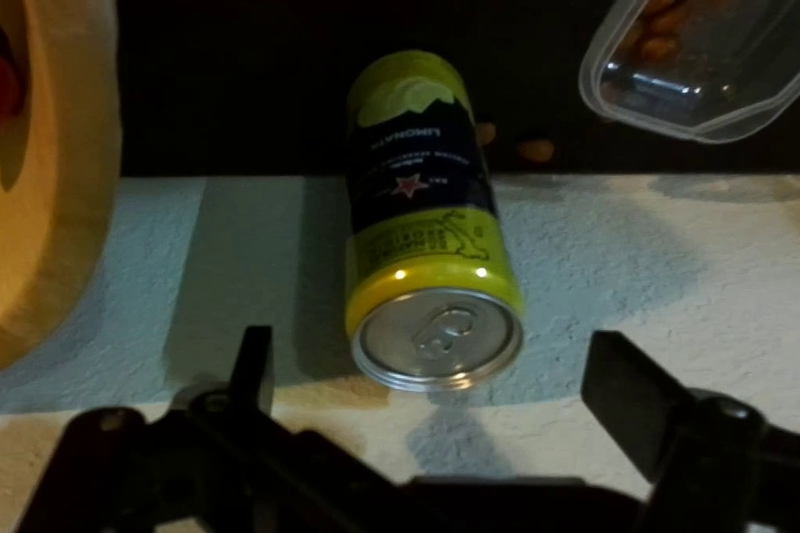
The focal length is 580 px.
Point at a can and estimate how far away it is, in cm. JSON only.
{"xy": [435, 306], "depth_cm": 17.1}
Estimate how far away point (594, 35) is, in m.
0.252
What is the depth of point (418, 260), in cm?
17.0
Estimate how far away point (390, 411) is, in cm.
22.1
